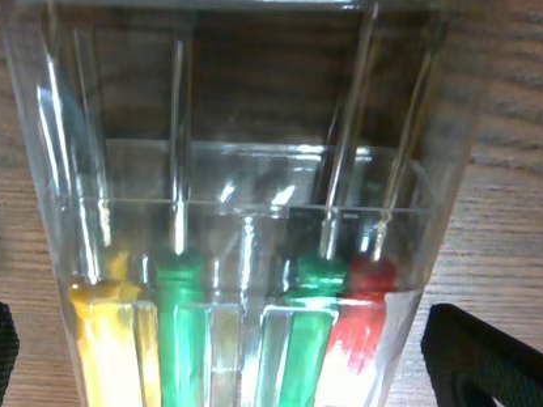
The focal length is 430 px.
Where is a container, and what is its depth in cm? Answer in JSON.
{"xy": [249, 80], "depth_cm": 8.2}
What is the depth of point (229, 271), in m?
0.092
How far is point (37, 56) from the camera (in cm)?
8.1
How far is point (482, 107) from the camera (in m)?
0.083
